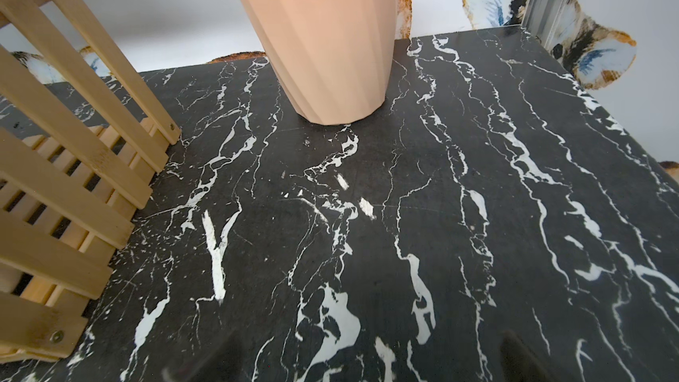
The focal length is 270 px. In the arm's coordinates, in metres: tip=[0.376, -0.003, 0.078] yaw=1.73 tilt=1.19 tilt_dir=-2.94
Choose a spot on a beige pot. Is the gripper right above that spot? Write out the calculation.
Beige pot: at (322, 22)
Going straight down, the gripper lands at: (383, 376)
Error right in the picture ~ -0.034 m
Error up in the picture ~ 0.185 m
Picture right, in the arm's axes = (cos(yaw), sin(yaw)) = (cos(1.73), sin(1.73)) = (-0.159, 0.987)
Picture up, in the arm's axes = (-sin(yaw), cos(yaw)) = (-0.987, -0.159)
Move = error right * picture right + error up * picture up = -0.034 * (-0.159, 0.987) + 0.185 * (-0.987, -0.159) = (-0.177, -0.063) m
Goal = tip + move = (0.376, -0.003) + (-0.177, -0.063) = (0.199, -0.066) m
Distance to move = sqrt((-0.177)**2 + (-0.063)**2) = 0.188 m
Lined up (within 0.02 m)? 0.188 >= 0.02, so no
